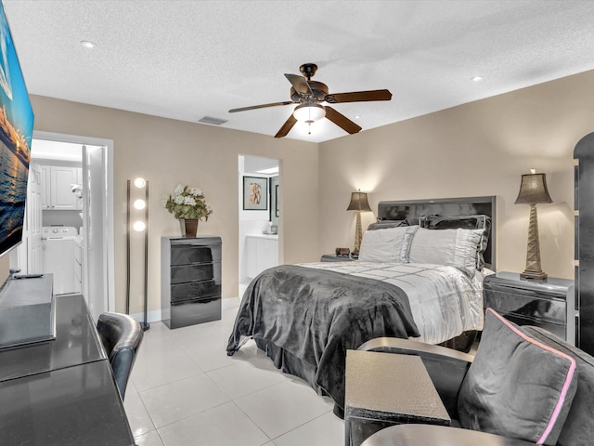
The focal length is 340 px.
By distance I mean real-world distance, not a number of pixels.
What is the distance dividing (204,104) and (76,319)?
2958 mm

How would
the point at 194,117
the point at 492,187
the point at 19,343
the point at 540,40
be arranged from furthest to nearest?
the point at 194,117
the point at 492,187
the point at 540,40
the point at 19,343

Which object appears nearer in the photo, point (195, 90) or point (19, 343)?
point (19, 343)

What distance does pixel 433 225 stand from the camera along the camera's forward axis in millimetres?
3773

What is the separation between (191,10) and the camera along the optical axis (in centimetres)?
210

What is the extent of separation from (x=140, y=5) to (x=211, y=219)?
2896mm

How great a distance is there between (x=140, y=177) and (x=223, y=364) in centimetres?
243

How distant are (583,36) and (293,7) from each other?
2050 mm

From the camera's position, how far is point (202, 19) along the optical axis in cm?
218

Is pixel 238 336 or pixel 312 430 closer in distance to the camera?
pixel 312 430

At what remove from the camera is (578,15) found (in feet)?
7.09

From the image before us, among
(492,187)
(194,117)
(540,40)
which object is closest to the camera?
(540,40)

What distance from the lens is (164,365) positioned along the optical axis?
2936 mm

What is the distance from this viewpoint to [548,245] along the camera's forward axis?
3.17m

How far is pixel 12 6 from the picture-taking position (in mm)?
2031

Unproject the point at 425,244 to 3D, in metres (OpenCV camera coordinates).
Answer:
(1.29, 0.22, 3.44)

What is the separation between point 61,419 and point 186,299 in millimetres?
3538

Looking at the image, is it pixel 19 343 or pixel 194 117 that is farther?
pixel 194 117

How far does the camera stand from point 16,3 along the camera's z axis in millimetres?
2012

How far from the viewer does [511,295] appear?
9.41 feet

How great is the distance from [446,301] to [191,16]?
2696 mm

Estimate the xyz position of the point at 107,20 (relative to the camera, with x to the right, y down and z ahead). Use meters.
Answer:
(-1.21, -1.29, 2.19)

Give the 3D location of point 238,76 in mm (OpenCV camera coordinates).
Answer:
(-513, -1292, 3043)
